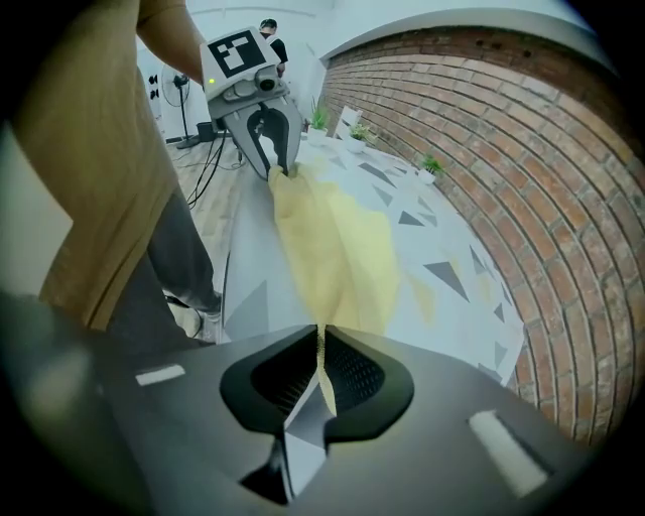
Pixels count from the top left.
Q1. Which would the camera see as farther away: the spot at x=277, y=240 or the spot at x=461, y=235? Reply in plain English.
A1. Looks like the spot at x=461, y=235.

Q2. If I drew a straight line from the spot at x=198, y=215 to the spot at x=267, y=312, how long would it be? Reply in plain English.
A2. Estimated: 51.3 inches.

Q3. Which one is farther, camera-wise: the spot at x=337, y=349 or the spot at x=370, y=127? Reply in plain English.
A3. The spot at x=370, y=127 sits farther back.

Q4. How far does the camera sit from the spot at x=198, y=215? Reply in plain English.
A4. Its depth is about 37.8 inches.

Q5. Is the spot at x=287, y=117 nearer the camera than the spot at x=267, y=312 is? Reply YES or NO.
A5. NO

Q6. How far is the spot at x=370, y=127 from the spot at x=277, y=240? Reply in plain English.
A6. My estimate is 42.4 inches.

